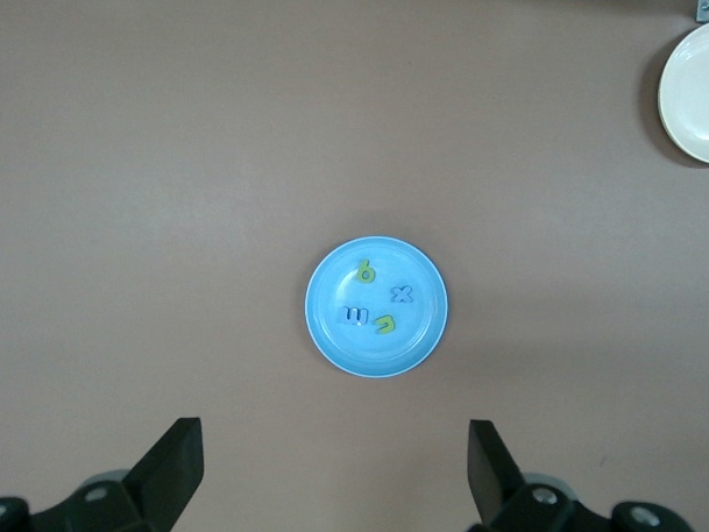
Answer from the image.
**depth of the surface at x=28, y=278
Use cm.**
65.4 cm.

**Kindly provide the distance between the surface at x=569, y=248 and the surface at x=518, y=395. Use cm.**
23.0 cm.

**From the camera, how far is the surface at x=569, y=248? Use cm.**
65.5 cm.

**Where along the depth axis is the surface at x=454, y=337, counting from the camera? Use cm.**
65.8 cm.

**Range to the surface at x=144, y=341? Use cm.**
65.7 cm.

**From the camera, how far is the surface at x=477, y=217? Use cm.**
65.3 cm.

**Work out how far the surface at x=111, y=45 is from the camera's viewpoint. Use cm.**
64.3 cm.

**depth from camera for the surface at x=518, y=395
Use cm.**
66.1 cm.

